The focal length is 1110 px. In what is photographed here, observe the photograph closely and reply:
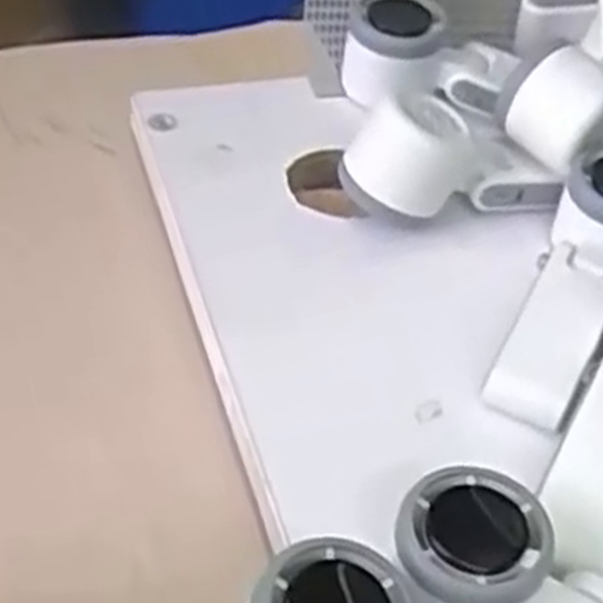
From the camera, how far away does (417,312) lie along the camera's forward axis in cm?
55.9

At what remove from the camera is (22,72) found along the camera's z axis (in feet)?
2.490

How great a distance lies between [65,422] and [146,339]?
0.225ft

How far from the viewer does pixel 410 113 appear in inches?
22.19

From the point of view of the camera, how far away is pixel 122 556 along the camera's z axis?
0.672 metres

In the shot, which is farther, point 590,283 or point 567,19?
point 567,19

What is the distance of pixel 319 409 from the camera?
0.534 meters

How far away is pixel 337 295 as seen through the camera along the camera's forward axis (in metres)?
0.581

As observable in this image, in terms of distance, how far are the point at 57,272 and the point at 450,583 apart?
36.5cm

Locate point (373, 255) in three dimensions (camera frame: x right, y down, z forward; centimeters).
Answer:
(3.9, -2.5, 60.0)

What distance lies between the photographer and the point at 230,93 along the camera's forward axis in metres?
0.682

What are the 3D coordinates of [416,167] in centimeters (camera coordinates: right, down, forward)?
(6.0, -7.0, 58.6)

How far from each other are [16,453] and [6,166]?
18.7cm

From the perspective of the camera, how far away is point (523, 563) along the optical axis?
1.302ft

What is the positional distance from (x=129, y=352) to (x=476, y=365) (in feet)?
0.714

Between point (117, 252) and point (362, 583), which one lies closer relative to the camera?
point (362, 583)

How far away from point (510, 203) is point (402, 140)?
0.083 meters

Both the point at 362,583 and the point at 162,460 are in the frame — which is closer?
the point at 362,583

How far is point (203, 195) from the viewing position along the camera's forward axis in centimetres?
64.8

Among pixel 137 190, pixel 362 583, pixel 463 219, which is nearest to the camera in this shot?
pixel 362 583

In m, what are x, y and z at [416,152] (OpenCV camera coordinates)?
(0.060, -0.077, 0.578)

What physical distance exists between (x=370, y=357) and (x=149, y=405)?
6.06 inches

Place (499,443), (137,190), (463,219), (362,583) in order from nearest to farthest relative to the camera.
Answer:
(362,583) < (499,443) < (463,219) < (137,190)
